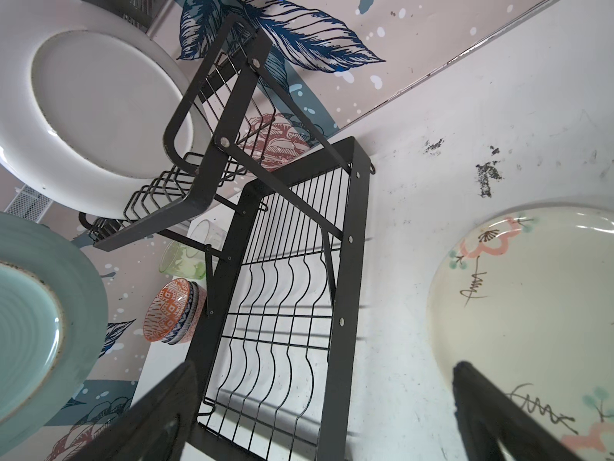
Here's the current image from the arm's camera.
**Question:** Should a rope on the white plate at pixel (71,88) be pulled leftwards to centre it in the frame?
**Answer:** No.

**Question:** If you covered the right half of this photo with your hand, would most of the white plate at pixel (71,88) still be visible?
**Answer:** Yes.

